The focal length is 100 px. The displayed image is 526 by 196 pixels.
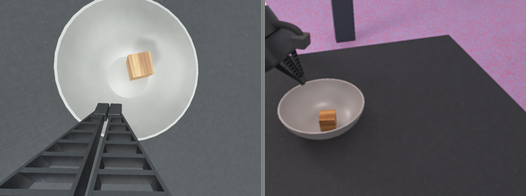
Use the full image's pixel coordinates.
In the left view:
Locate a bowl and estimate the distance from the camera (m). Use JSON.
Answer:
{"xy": [105, 68], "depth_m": 0.167}

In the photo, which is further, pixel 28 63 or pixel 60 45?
pixel 28 63

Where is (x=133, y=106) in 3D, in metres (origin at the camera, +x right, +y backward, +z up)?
(0.005, -0.173, -0.016)

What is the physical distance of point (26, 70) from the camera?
15.6cm

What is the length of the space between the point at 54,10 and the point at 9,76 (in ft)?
0.416

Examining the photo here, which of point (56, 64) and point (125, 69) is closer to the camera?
point (56, 64)

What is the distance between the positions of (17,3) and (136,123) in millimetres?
262

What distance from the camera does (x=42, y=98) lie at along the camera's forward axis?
0.160 meters

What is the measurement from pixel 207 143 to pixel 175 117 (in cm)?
14.0

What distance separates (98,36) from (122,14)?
0.045 metres

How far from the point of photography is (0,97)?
15.2 centimetres

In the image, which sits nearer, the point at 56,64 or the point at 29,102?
the point at 56,64

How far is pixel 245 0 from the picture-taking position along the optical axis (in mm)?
205

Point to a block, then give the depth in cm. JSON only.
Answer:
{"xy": [139, 65], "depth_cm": 14.1}

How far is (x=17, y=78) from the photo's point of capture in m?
0.154

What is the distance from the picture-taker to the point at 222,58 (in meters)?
0.203

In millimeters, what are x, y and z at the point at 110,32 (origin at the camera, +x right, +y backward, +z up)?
(-31, -149, 100)

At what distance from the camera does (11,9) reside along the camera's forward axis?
0.150 m

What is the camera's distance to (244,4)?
20.5 cm
